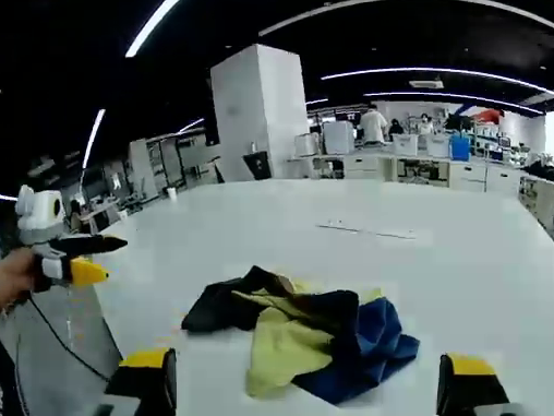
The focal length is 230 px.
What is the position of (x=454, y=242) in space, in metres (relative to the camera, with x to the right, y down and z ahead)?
(0.440, 0.070, 0.446)

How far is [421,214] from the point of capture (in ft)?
2.18

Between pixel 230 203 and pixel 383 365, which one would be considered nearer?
pixel 383 365

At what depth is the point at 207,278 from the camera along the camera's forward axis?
0.55 meters

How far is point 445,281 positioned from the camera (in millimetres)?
327

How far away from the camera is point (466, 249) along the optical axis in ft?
1.32

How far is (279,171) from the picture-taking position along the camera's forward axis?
3.13 meters

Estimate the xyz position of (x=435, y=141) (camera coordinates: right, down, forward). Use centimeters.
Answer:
(157.3, -76.4, 188.9)

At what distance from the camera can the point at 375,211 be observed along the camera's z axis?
2.570 ft

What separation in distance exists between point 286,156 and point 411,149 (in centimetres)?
171.5

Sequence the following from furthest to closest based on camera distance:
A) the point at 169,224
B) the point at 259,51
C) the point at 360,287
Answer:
the point at 259,51 → the point at 169,224 → the point at 360,287

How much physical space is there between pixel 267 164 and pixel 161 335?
8.954 ft

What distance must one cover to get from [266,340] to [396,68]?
5.18 metres

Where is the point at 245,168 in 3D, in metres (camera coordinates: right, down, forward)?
(-0.453, -0.575, 3.297)

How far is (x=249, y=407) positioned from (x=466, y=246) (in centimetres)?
56.9

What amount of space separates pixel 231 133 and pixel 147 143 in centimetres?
421.1

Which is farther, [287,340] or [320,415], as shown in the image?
[287,340]

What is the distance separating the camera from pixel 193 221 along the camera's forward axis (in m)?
1.24

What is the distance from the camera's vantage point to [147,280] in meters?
0.61

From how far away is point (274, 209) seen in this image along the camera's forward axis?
108.7cm

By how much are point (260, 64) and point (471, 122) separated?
5.03 meters

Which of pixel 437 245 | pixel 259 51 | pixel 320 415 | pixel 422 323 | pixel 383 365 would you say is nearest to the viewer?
pixel 320 415

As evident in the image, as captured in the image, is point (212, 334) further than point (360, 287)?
No
